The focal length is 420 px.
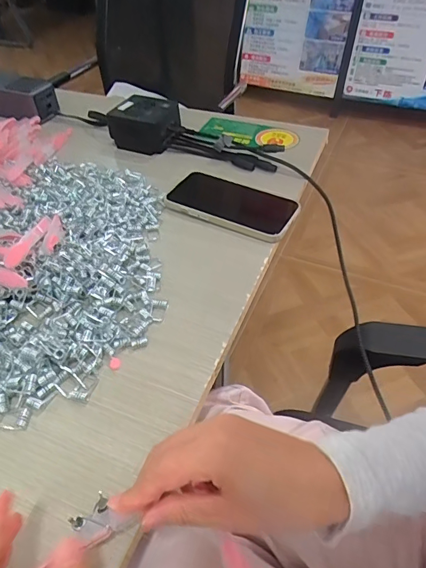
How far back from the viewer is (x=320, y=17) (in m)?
2.156

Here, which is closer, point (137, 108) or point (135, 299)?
point (135, 299)

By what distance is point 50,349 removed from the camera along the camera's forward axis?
1.081 ft

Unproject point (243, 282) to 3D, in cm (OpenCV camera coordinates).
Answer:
(3.0, -0.2, 40.1)

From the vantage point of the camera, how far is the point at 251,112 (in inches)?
90.80

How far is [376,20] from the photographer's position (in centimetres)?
221.1

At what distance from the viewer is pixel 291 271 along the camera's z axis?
4.675ft

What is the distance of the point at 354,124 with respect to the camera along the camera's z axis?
2.080 meters

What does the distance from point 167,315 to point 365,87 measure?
7.260 ft

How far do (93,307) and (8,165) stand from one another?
28.9 centimetres

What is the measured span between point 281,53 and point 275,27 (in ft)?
0.425

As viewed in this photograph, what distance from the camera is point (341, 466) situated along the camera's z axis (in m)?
0.241

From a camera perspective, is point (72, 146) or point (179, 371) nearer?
point (179, 371)

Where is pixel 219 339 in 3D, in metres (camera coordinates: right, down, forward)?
(0.005, 0.047, 0.353)

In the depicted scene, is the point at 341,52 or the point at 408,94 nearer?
the point at 408,94

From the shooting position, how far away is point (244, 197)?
1.594 feet

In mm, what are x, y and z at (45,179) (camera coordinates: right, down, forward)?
(-211, -132, 523)

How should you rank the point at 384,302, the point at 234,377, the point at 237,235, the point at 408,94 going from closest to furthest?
the point at 237,235 < the point at 234,377 < the point at 384,302 < the point at 408,94

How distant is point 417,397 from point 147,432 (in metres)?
0.958

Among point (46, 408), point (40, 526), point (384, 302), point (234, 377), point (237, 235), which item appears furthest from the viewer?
point (384, 302)

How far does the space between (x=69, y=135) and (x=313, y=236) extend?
982 mm

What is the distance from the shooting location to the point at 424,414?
0.941 feet

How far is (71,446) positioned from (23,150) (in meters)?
0.436
